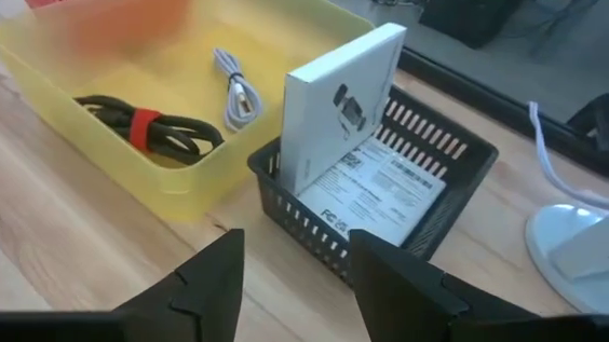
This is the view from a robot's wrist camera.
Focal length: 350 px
1. Nudging the black basket near (418, 132) so it sits nearer the image's vertical centre line means moving it which way, left or right?
Left.
2. Compared with the left side of the image, does the right side show less or more of the black basket near (418, 132)?
More.
